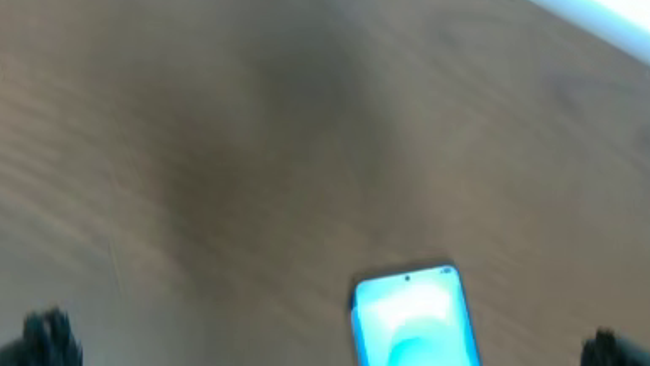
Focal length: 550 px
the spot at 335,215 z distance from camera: 346 mm
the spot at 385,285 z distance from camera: 336 mm
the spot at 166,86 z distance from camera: 335 mm
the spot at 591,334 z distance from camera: 381 mm
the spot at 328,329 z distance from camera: 325 mm
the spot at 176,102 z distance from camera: 335 mm
